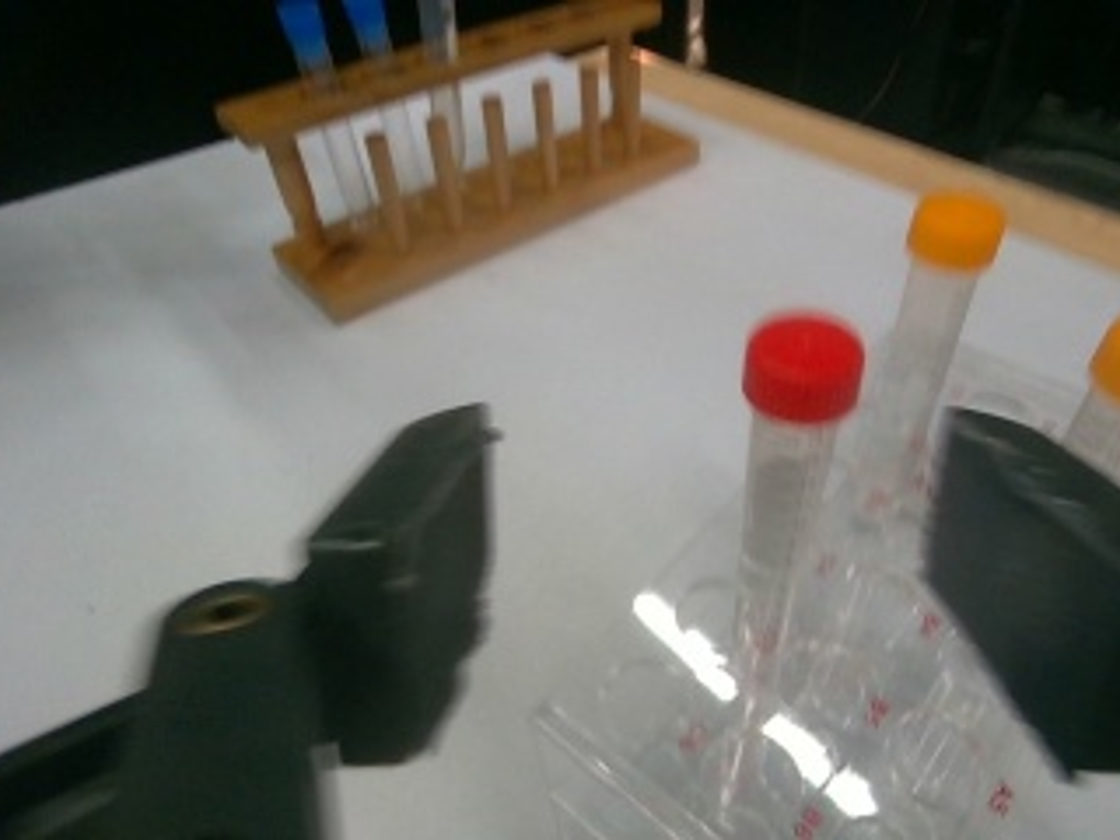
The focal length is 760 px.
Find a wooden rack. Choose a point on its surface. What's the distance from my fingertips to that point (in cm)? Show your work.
Where the fingertips would meet: at (695, 463), depth ≈ 11.2 cm
Wooden rack: at (439, 229), depth ≈ 38.7 cm
Forward = object depth − fingertip depth = 38.7 − 11.2 = 27.5 cm
Right of the fingertips ≈ -10.9 cm
Down from the fingertips ≈ -10.3 cm
Straight-line distance = √(forward² + right² + down²) = √(27.5² + (-10.9)² + (-10.3)²) = 31.3 cm
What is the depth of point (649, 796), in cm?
13.3
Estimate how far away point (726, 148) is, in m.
0.48
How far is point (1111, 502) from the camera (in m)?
0.07
